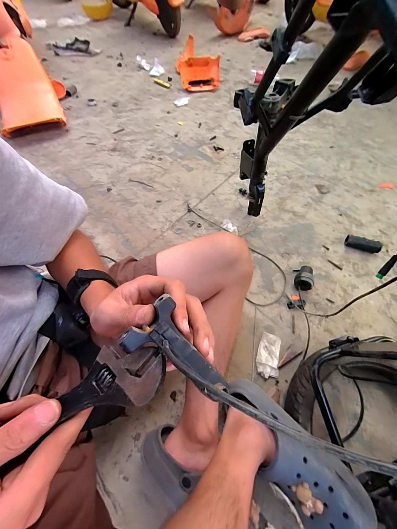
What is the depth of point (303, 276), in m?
0.625
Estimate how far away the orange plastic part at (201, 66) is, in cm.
124.3
